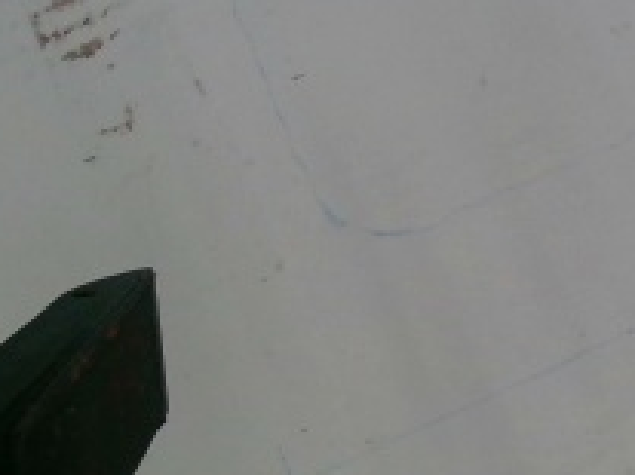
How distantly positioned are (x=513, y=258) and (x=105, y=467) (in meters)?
0.21

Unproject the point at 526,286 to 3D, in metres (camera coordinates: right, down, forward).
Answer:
(0.085, 0.020, 0.263)

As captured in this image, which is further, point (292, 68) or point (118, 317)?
point (292, 68)

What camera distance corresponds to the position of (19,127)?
27.6cm

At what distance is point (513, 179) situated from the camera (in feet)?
0.88

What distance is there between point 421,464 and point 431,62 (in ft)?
0.53

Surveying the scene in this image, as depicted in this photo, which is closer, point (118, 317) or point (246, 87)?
point (118, 317)

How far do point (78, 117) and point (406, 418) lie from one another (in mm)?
177

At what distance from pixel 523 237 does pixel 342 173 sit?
78mm

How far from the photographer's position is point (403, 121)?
27.1 cm

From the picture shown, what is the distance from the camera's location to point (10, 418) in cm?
6.4

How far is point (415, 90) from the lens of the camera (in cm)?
27.2

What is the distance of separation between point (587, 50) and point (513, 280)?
0.10m

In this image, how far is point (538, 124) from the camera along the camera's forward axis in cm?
26.9

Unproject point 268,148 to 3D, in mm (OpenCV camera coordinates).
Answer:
(-19, -35, 272)

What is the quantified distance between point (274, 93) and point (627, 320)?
17.0 cm

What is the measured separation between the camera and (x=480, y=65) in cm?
27.2

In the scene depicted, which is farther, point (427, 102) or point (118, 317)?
point (427, 102)

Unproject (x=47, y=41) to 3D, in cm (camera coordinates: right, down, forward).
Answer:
(-10.7, -7.8, 27.9)

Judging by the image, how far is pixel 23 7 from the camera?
0.921 feet

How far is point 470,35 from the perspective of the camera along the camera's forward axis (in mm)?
274
